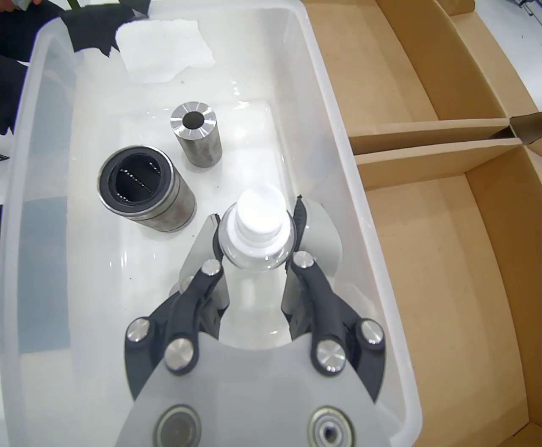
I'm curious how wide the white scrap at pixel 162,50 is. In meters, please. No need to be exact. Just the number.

0.05

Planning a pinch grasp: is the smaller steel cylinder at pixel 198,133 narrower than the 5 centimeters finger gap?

Yes.

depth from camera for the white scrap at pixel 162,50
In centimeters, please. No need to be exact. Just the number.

16

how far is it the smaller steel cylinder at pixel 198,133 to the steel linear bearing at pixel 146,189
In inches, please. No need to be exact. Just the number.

3

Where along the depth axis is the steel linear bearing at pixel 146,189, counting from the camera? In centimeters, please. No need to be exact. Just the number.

18

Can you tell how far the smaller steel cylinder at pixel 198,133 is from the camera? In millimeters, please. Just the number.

165

